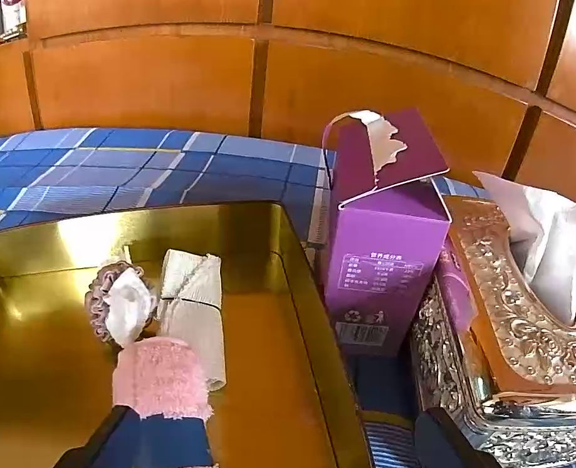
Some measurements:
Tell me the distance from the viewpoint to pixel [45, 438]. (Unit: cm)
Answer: 17.8 cm.
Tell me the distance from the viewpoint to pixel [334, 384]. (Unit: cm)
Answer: 19.4 cm.
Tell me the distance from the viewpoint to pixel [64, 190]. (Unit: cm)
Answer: 39.1 cm.
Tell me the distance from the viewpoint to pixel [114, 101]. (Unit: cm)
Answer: 53.0 cm.
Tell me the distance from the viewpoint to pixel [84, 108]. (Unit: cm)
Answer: 53.8 cm.
